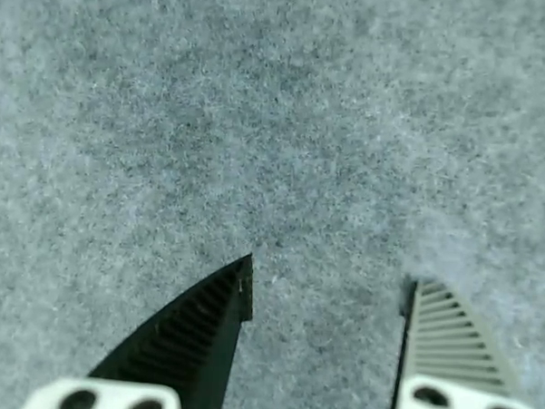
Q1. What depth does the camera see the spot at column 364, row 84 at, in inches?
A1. The depth is 5 inches.

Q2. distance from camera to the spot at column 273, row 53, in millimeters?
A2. Depth: 137 millimeters.

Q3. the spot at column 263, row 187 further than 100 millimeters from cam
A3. Yes

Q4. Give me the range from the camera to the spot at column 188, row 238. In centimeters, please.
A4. It's roughly 14 centimeters from the lens.

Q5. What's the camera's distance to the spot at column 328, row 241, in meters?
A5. Maybe 0.14 meters.

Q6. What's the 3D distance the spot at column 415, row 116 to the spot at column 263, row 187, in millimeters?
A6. 54 millimeters

